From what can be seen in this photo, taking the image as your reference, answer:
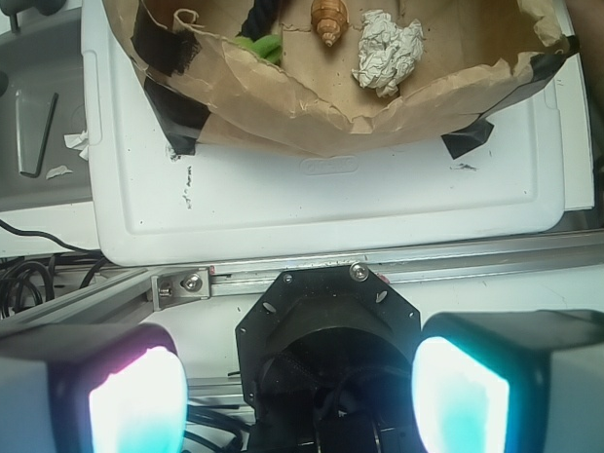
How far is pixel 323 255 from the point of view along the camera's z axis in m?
0.277

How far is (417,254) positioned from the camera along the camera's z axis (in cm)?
27.7

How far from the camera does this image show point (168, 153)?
27.6 centimetres

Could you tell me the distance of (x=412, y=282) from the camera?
0.277 meters

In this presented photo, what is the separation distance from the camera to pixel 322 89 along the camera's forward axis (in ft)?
0.831

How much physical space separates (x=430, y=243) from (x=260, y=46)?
0.206 metres

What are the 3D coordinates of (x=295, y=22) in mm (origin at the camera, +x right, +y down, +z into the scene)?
(-5, -162, 251)

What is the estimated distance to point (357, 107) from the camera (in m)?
0.252

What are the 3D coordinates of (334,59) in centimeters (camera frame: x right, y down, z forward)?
(2.6, -13.2, 25.3)

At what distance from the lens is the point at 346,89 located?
9.97 inches

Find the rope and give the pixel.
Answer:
(265,11)

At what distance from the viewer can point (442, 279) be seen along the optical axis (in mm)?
278
